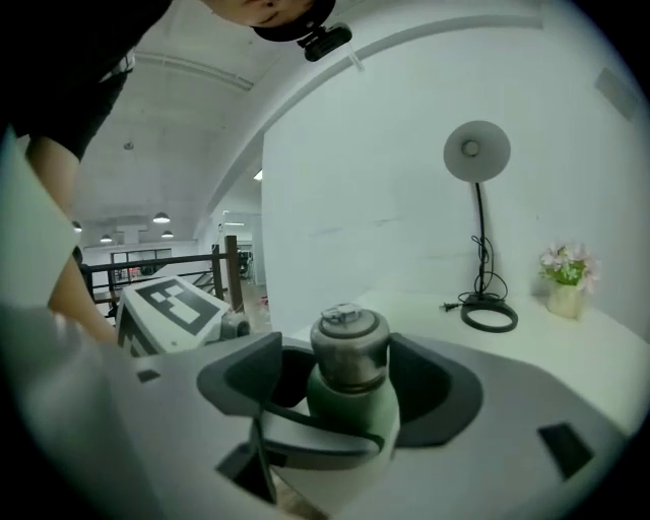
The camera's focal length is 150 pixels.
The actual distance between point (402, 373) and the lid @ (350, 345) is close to 3.3 cm.
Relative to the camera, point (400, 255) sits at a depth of 56.4 cm.
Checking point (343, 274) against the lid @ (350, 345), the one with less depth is the lid @ (350, 345).
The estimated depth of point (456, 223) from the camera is 42.9 cm.
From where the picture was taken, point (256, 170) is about 340.0 cm away.
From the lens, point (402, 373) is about 6.6 cm away.
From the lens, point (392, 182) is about 55.5 cm away.
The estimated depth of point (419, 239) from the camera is 51.4 cm.
